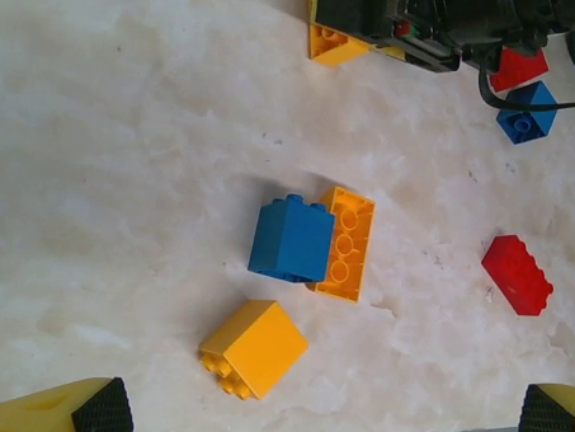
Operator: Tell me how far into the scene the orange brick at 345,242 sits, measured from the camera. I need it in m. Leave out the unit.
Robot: 0.296
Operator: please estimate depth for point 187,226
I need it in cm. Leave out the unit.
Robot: 26.8
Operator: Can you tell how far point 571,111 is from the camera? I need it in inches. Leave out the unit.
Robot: 19.3
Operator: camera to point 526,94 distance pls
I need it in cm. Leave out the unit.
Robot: 41.0
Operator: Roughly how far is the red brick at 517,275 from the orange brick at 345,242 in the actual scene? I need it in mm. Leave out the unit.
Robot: 172
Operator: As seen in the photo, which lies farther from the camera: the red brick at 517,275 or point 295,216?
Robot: red brick at 517,275
